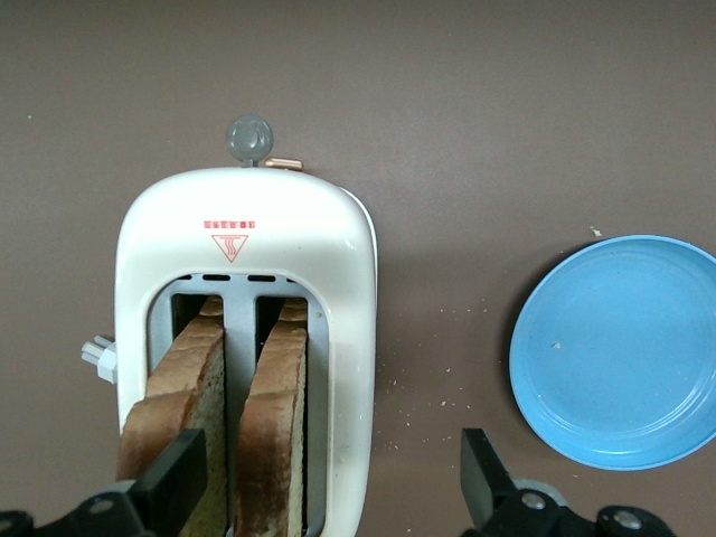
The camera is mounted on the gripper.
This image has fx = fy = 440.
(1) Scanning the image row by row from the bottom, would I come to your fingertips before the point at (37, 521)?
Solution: no
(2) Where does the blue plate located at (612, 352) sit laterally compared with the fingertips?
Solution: right by 224 mm
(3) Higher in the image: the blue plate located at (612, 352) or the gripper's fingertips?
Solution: the blue plate located at (612, 352)
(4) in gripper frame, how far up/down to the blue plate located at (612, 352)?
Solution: down by 23 mm
